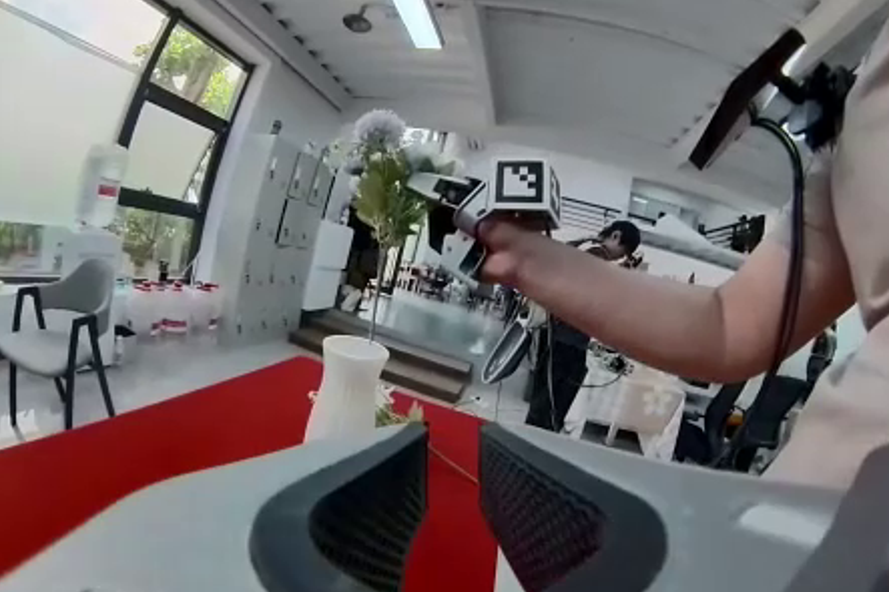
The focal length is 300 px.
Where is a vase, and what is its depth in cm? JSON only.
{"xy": [352, 362], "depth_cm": 31.9}
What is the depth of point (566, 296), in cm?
30.9
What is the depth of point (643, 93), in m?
2.114
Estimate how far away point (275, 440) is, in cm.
43.7
